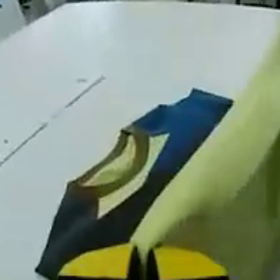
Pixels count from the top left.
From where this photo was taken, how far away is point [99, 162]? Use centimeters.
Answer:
Around 41.1 cm.
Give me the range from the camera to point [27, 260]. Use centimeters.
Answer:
Around 31.4 cm.
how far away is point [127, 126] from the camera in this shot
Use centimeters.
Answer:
Around 45.8 cm.
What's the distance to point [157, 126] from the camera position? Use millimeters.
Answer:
Around 438 mm.
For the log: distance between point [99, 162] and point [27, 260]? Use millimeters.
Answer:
Around 165 mm.
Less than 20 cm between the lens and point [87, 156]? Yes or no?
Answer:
No.
